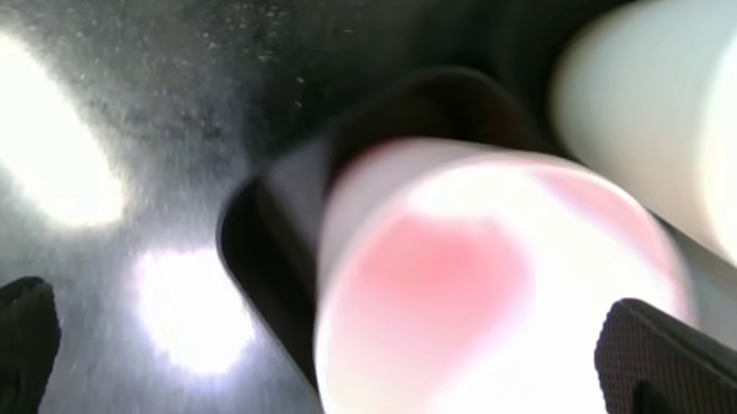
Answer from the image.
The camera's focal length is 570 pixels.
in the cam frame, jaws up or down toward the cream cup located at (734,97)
Up.
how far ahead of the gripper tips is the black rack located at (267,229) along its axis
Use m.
0.086m.
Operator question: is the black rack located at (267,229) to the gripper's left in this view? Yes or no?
Yes.
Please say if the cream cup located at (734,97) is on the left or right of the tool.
Right.
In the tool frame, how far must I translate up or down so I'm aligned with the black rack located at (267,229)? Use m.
Down 0.033m.
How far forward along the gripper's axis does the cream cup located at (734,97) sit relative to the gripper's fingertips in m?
0.043m.
